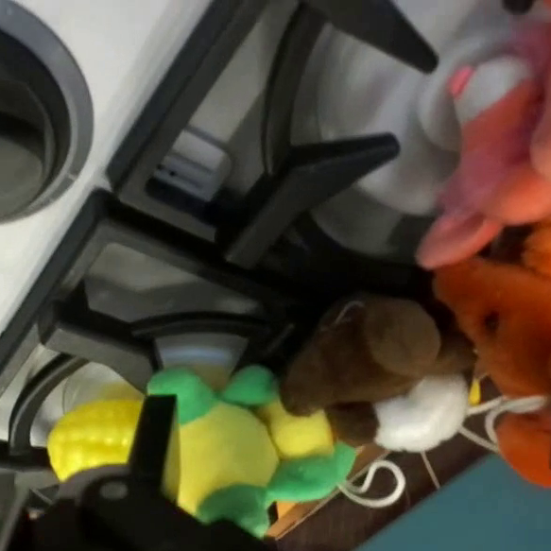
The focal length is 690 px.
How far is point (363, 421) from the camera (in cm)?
19.8
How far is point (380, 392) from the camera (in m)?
0.187
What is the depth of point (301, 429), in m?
0.205
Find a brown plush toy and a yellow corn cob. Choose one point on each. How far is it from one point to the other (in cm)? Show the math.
Brown plush toy: pixel (380, 348), depth ≈ 17.8 cm
Yellow corn cob: pixel (90, 440), depth ≈ 21.3 cm
Offset across the image ≈ 8.8 cm
Depth offset = 21.3 - 17.8 = 3.5 cm
Straight-line distance = √(offset across the image² + depth offset²) = √(8.8² + 3.5²) = 9.5 cm
